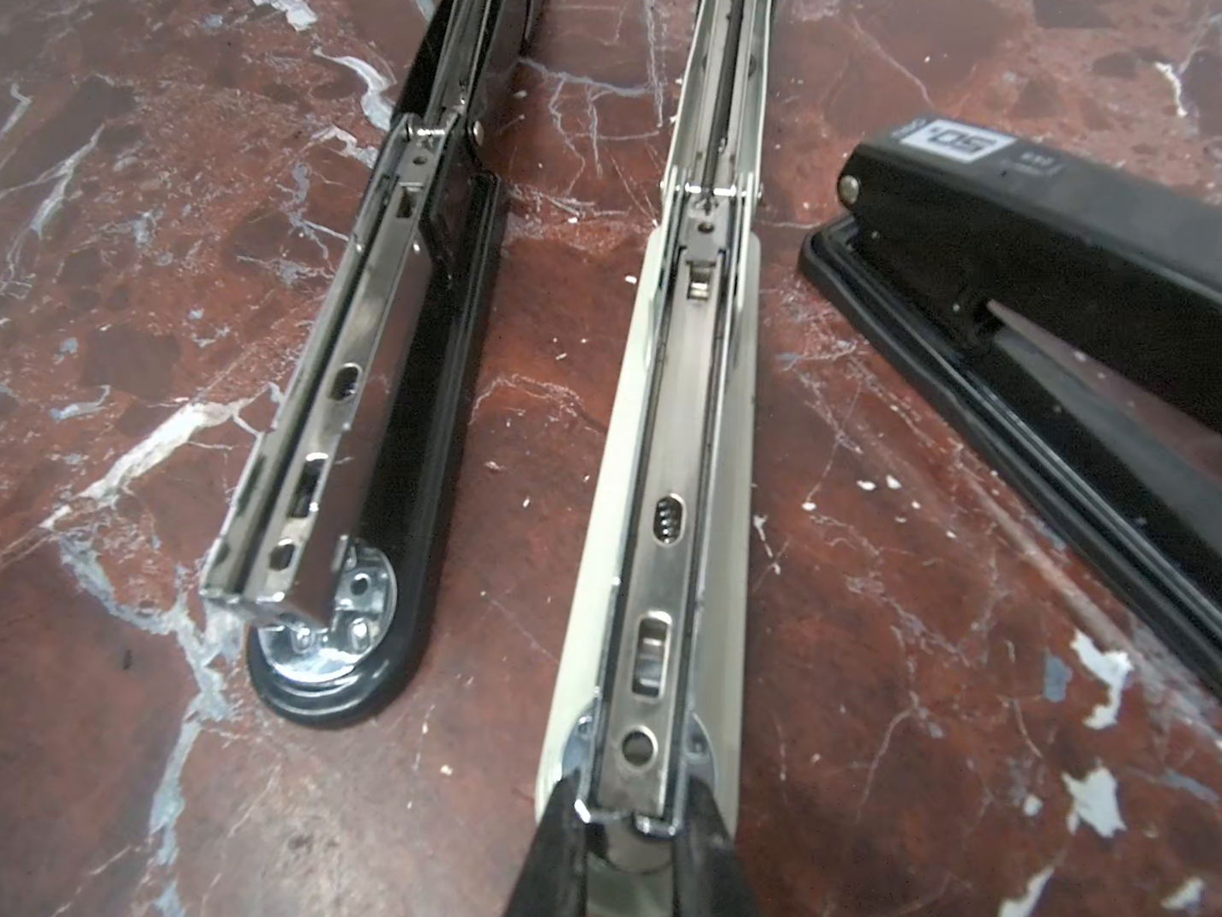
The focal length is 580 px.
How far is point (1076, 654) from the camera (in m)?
0.117
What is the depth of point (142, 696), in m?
0.126
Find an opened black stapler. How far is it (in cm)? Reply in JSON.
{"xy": [392, 383], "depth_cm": 12.8}
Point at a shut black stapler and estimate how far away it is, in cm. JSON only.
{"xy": [1157, 329], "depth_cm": 9.8}
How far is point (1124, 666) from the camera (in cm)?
11.5
